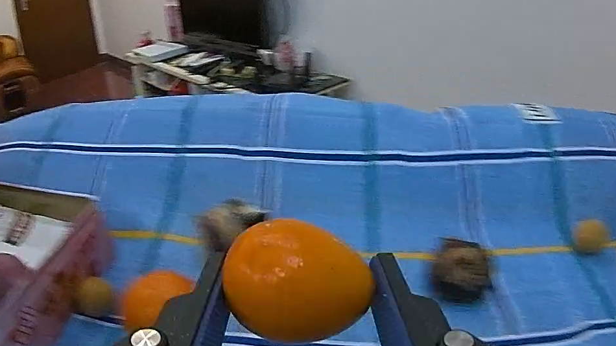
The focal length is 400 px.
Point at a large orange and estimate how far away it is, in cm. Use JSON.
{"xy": [295, 282], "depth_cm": 9.6}
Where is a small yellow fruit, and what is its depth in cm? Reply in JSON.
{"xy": [591, 236], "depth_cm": 22.8}
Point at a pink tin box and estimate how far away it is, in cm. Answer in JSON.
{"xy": [32, 312], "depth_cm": 18.3}
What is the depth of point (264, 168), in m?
0.31
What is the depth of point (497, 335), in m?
0.19
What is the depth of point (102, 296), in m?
0.21
